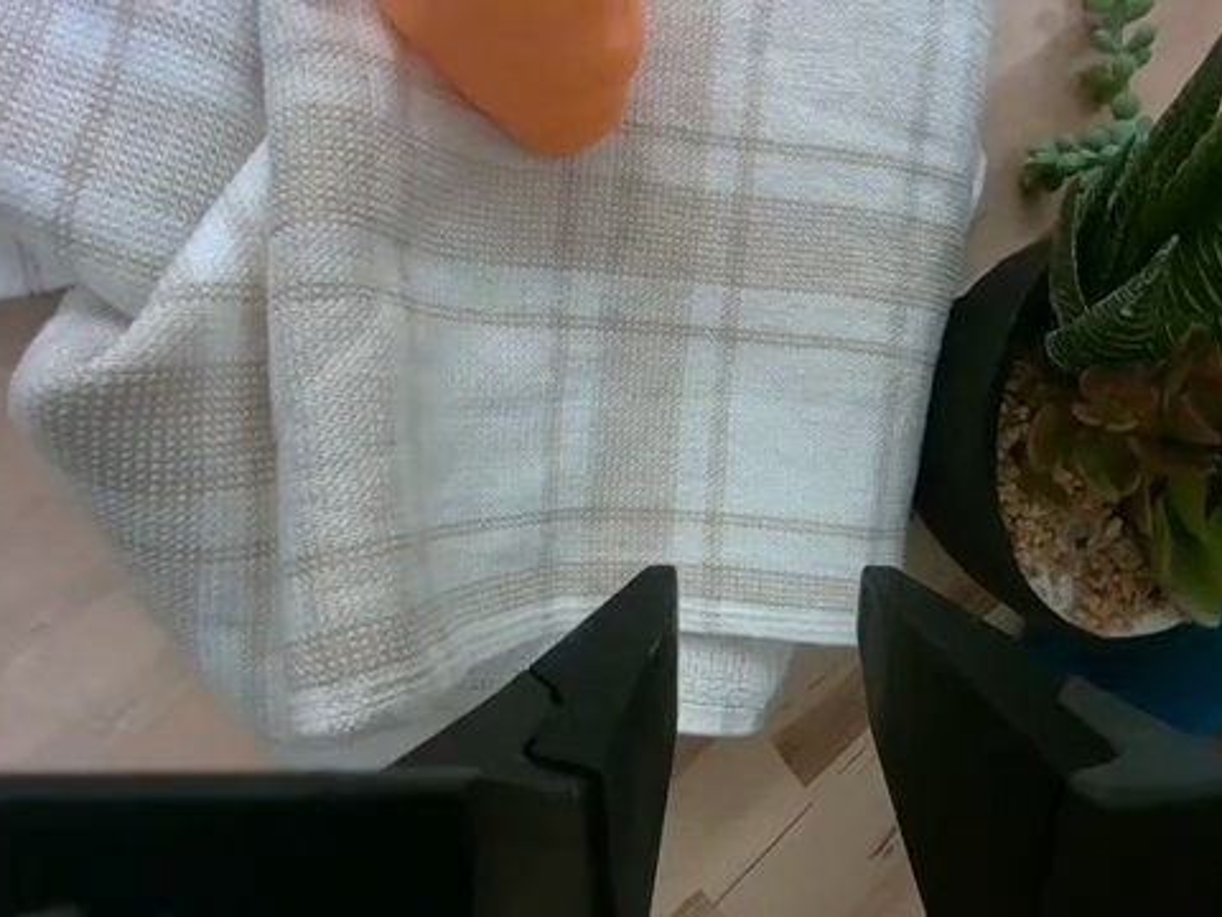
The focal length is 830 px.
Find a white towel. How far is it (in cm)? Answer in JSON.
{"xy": [525, 383], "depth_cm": 16.4}
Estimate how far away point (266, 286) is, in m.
0.127
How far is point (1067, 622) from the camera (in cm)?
18.9
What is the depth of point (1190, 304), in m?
0.153
